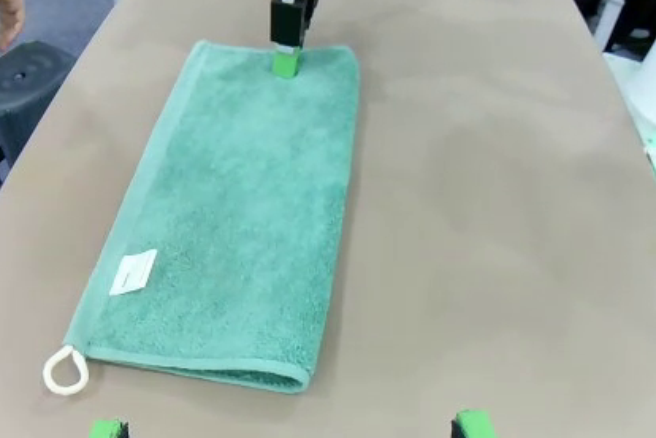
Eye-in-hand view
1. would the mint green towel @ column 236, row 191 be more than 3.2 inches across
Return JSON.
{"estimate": true}
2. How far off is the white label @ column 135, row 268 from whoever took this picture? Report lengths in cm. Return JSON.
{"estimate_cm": 39.6}
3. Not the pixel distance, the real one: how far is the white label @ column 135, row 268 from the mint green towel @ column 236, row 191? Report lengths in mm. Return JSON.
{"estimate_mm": 99}
